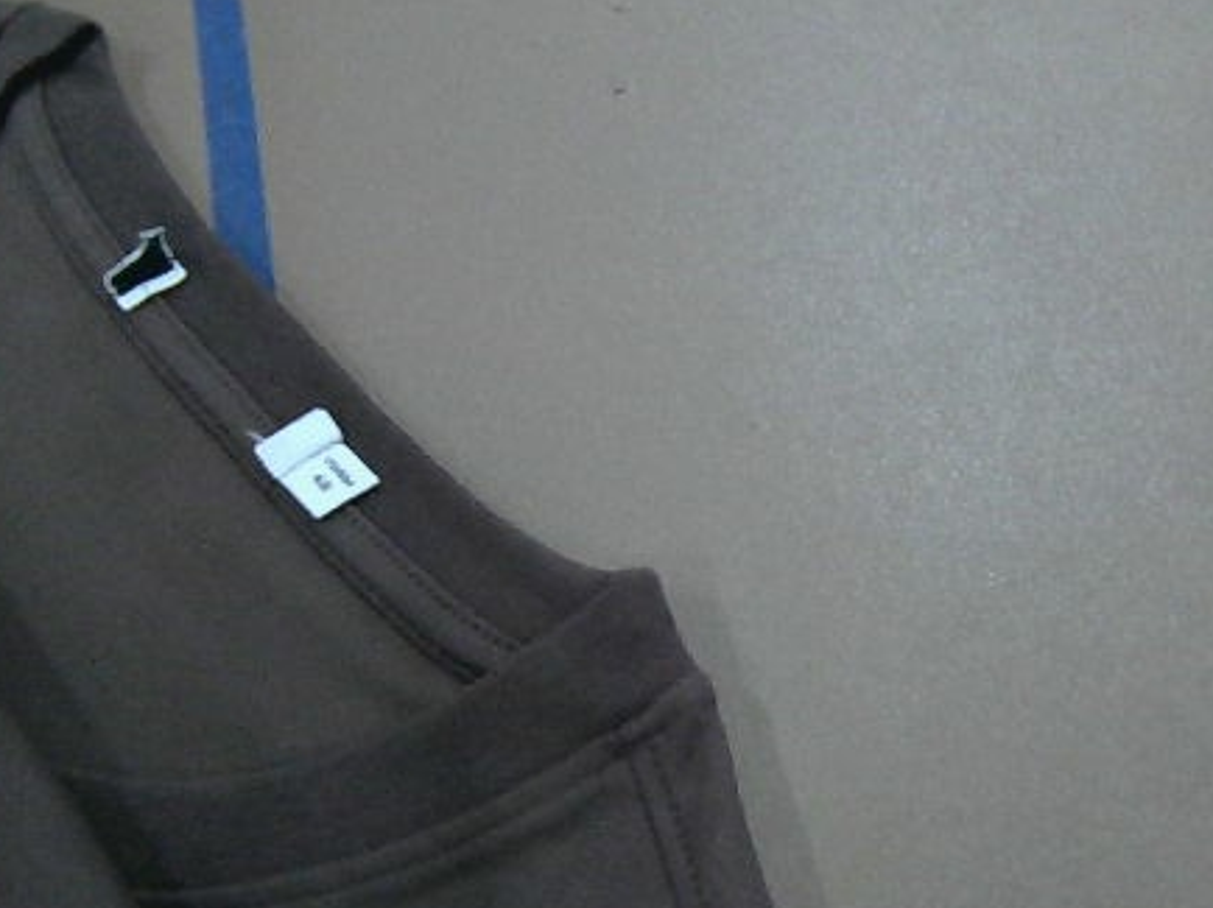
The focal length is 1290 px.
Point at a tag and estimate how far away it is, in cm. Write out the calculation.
Position in the image: (306, 456)
Edges: (287, 487), (342, 444)
Apparent size = sqrt((342 - 287)^2 + (487 - 444)^2) = 70 px
Physical size: about 1.1 cm
Distance = focal length * physical size / apparent size = 1290 * 1.1 / 70 = 20.3 cm
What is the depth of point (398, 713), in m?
0.194
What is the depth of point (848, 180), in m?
0.230
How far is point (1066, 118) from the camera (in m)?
0.230
